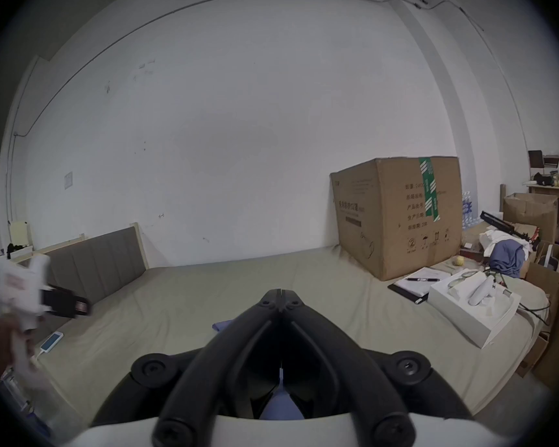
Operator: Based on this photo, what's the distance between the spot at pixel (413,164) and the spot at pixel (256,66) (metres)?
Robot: Estimated: 1.274 metres.
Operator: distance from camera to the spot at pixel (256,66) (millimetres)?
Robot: Close to 1055 millimetres.
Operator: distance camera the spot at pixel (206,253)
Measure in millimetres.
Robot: Depth: 1255 millimetres.
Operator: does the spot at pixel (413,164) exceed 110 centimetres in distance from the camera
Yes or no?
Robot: no
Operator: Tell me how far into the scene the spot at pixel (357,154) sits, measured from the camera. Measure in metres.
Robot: Roughly 1.191 metres.
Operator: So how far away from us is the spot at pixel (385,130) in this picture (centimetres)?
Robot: That's 116.8 centimetres.
